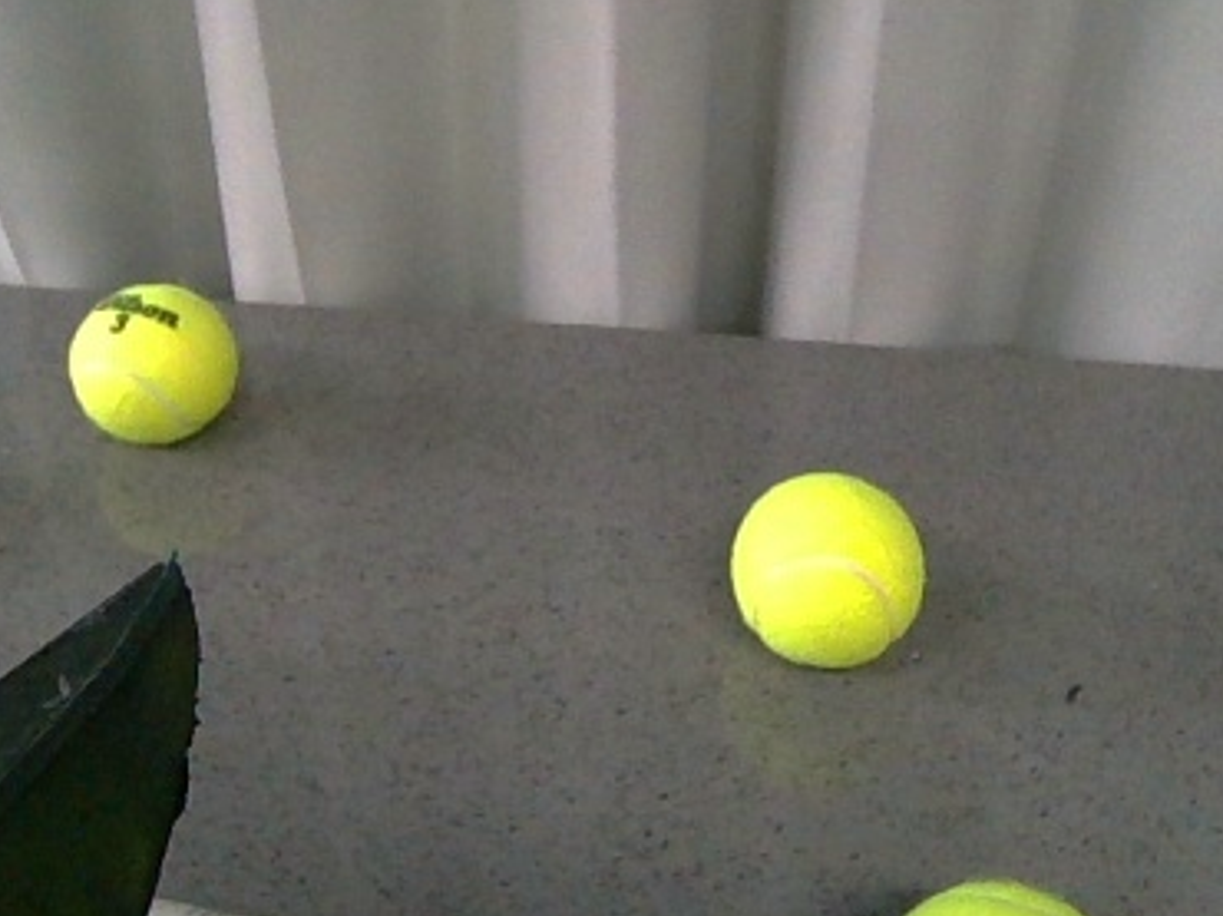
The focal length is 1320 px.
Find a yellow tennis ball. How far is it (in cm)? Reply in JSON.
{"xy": [157, 355], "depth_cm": 55.0}
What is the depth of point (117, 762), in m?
0.087
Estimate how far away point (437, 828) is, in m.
0.409
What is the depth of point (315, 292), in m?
0.682
